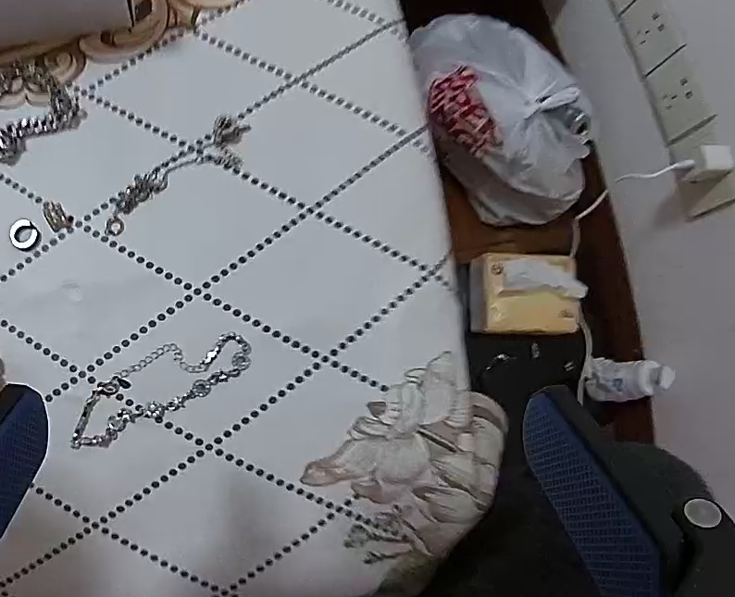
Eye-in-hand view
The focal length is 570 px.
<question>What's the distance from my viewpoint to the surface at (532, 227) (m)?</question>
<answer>I'd say 0.772 m.</answer>
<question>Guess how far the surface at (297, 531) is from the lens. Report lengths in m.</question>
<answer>Approximately 0.234 m.</answer>
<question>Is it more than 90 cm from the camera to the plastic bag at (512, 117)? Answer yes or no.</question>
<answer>No.</answer>
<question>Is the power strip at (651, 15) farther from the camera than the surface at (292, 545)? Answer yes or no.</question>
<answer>Yes.</answer>
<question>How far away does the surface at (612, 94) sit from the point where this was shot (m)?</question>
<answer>It's 0.678 m away.</answer>
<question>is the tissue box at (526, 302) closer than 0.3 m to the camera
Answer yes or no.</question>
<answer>No.</answer>
